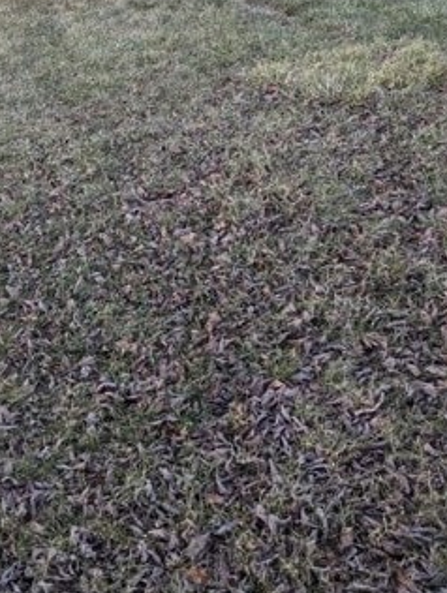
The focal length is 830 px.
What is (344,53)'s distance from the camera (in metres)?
5.64

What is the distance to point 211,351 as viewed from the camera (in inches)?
123

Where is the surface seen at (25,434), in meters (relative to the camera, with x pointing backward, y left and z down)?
(-2.80, 0.66, 0.45)

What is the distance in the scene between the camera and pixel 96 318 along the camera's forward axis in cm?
333

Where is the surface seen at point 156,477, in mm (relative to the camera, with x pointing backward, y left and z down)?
(-2640, 211, 532)

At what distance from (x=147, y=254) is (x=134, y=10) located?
4.50 m

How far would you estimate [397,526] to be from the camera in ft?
8.10

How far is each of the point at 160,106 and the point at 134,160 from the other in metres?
0.83

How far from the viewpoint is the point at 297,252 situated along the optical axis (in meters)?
3.63

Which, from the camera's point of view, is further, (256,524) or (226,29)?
(226,29)

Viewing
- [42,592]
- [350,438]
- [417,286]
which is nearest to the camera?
[42,592]

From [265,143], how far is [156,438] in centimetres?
224

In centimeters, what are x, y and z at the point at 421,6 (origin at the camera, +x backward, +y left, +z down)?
(-645, -155, -227)

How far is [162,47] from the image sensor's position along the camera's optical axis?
6263mm

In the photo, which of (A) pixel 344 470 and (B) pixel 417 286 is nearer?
(A) pixel 344 470

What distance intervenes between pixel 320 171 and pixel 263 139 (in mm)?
504

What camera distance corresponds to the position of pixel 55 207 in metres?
4.14

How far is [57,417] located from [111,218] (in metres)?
1.37

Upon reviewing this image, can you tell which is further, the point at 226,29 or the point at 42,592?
the point at 226,29

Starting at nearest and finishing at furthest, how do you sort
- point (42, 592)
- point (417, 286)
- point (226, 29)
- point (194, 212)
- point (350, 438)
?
point (42, 592) < point (350, 438) < point (417, 286) < point (194, 212) < point (226, 29)

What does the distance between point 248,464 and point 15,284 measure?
1.41 metres

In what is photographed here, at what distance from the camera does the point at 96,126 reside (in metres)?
5.00

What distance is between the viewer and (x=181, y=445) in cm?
275
